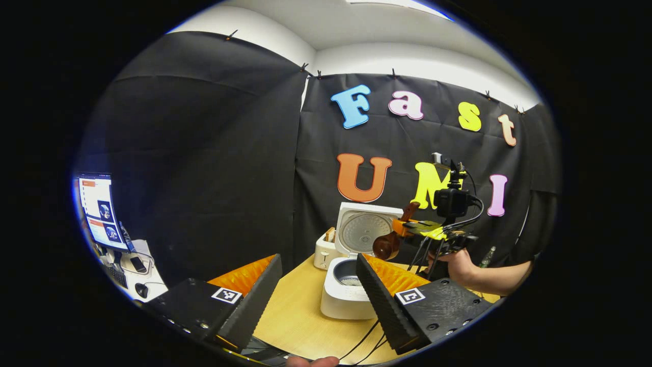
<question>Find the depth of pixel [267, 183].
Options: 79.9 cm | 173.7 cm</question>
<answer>79.9 cm</answer>
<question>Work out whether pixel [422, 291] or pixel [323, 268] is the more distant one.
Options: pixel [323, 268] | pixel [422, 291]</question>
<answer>pixel [323, 268]</answer>
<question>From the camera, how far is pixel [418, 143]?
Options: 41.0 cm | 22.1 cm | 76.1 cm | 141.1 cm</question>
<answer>76.1 cm</answer>
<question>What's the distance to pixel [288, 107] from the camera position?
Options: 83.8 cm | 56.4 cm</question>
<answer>83.8 cm</answer>
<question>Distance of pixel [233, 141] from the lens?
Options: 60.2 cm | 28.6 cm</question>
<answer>60.2 cm</answer>
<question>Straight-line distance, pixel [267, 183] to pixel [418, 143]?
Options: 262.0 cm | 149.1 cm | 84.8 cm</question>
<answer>84.8 cm</answer>
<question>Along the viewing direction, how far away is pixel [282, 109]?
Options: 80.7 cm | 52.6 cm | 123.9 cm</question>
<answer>80.7 cm</answer>
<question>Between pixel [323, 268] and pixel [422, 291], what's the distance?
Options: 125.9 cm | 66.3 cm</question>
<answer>66.3 cm</answer>
